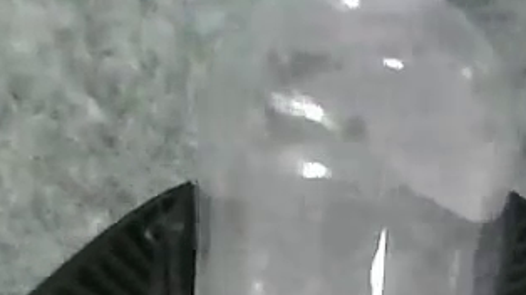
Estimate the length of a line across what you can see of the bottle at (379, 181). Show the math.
Physical size ≈ 5.3 cm
Opposite edges: (199, 179), (510, 184)
Apparent size = √((510 − 199)² + (184 − 179)²) = 311 px
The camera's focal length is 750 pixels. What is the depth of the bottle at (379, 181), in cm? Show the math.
Depth = focal length × physical size / apparent size = 750 × 5.3 / 311 = 12.8 cm
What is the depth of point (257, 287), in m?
0.14
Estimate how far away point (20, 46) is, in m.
0.12
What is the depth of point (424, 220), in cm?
12.8
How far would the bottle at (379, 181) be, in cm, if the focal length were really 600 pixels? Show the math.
Depth = focal length × physical size / apparent size = 600 × 5.3 / 311 = 10.2 cm
